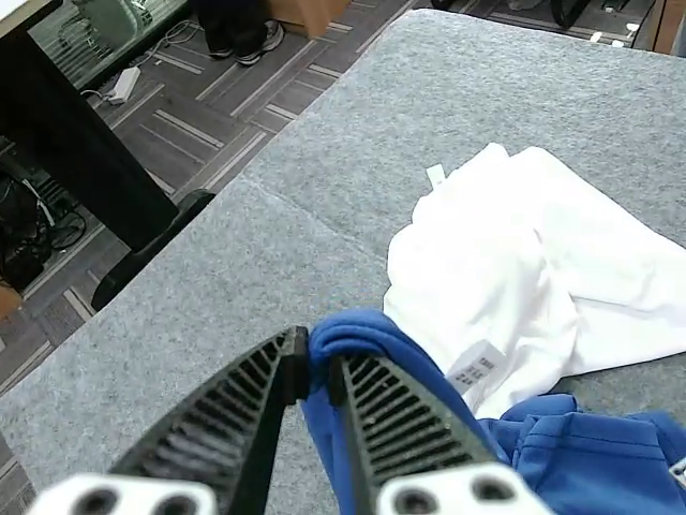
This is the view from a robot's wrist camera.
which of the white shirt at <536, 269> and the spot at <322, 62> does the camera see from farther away spot at <322, 62>
